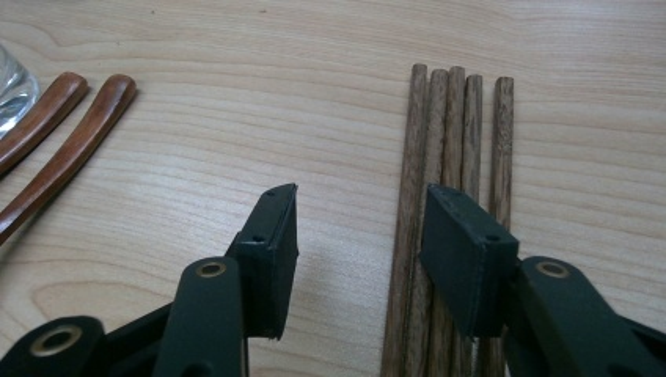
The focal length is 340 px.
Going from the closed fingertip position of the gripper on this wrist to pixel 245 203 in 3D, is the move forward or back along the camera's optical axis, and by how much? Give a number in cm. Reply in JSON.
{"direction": "forward", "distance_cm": 2.0}

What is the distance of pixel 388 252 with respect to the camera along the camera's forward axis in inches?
4.64

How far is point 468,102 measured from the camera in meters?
0.136

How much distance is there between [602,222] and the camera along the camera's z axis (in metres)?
0.116

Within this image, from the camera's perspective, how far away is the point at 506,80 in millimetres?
139

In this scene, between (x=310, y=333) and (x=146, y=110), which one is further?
(x=146, y=110)

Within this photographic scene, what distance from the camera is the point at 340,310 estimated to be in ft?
0.362

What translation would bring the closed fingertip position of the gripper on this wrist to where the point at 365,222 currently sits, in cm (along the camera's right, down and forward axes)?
(0.3, 0.6, 1.1)

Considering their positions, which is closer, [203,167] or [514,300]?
[514,300]

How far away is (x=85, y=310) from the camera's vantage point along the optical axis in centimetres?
11.8

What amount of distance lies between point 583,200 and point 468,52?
0.081m

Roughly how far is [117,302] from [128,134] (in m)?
0.076

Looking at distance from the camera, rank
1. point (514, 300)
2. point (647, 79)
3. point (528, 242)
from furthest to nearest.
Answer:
point (647, 79)
point (528, 242)
point (514, 300)

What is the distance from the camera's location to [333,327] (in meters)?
0.108

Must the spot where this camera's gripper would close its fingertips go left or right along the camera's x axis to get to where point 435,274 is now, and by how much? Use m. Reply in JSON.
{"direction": "right", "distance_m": 0.019}

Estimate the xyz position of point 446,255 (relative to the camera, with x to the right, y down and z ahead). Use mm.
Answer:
(27, 16, 80)

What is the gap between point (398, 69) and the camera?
0.157m

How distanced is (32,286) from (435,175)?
153mm

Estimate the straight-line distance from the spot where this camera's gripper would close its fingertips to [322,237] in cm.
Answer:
1.9

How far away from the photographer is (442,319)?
0.104 metres

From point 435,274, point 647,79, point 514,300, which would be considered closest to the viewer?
point 514,300

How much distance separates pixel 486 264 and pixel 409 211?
0.175 feet

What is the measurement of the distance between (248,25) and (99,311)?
15.0 centimetres

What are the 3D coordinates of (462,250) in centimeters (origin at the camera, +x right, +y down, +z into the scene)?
(2.8, 1.3, 7.3)

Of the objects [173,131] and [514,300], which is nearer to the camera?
[514,300]

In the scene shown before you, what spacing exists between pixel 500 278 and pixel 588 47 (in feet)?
0.468

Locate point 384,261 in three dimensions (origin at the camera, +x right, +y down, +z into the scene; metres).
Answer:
(0.018, 0.025, 0.116)
